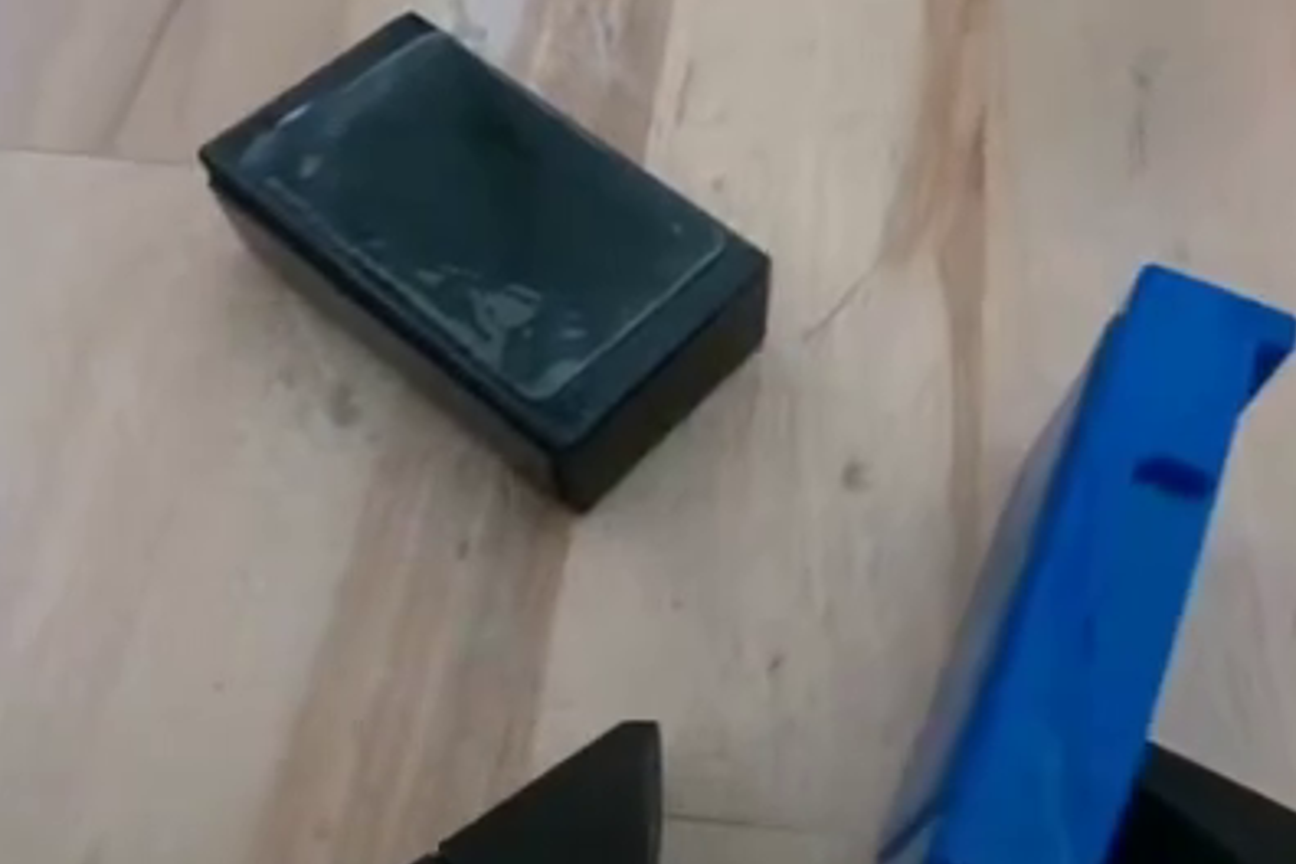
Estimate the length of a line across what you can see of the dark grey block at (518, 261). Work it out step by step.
True size ≈ 5.9 cm
Edges: (299, 85), (697, 405)
Apparent size = √((697 - 299)² + (405 - 85)²) = 511 px
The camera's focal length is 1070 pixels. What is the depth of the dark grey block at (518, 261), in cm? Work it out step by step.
Distance from the camera = focal length · true size / apparent size = 1070 · 5.9 / 511 = 12.4 cm
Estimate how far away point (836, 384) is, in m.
0.129
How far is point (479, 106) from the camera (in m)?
0.122
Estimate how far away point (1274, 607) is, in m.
0.121
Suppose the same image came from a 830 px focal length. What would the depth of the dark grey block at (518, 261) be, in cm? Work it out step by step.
Distance from the camera = focal length · true size / apparent size = 830 · 5.9 / 511 = 9.6 cm
